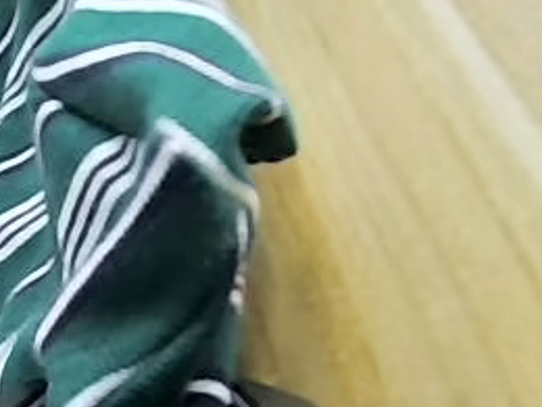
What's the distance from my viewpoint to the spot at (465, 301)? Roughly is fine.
0.10m
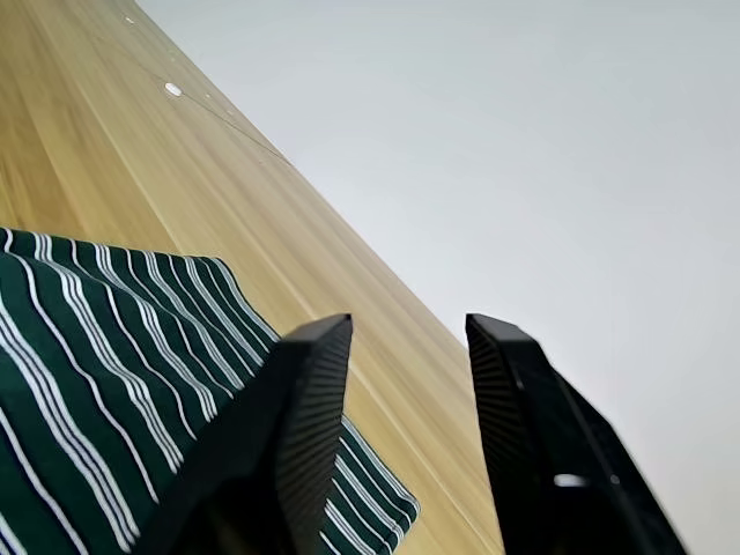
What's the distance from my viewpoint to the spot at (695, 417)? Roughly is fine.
0.53m
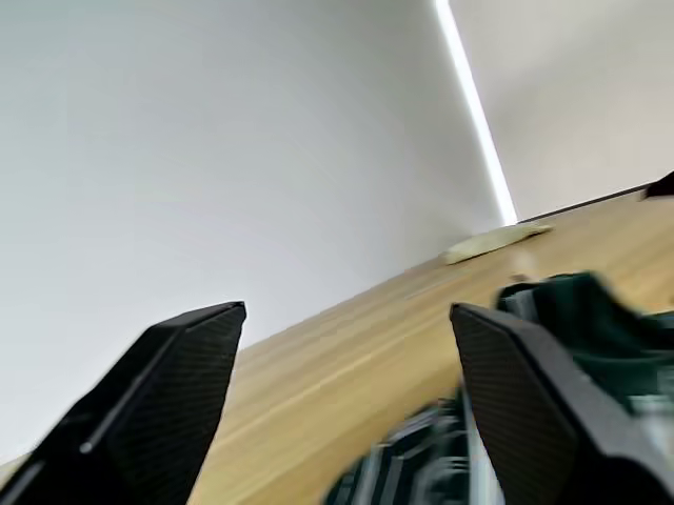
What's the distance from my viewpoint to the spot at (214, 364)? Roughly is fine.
0.08m
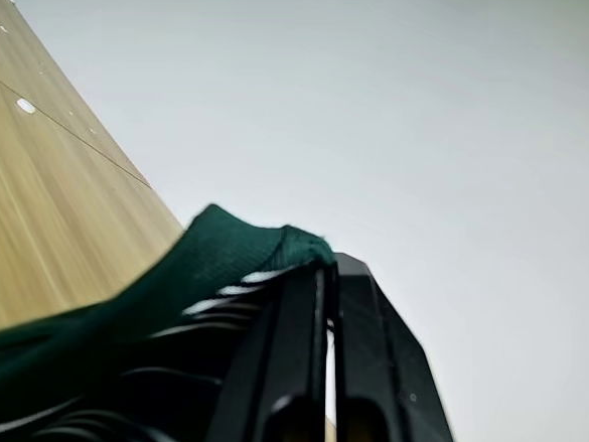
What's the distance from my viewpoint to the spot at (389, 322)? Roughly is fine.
0.06m
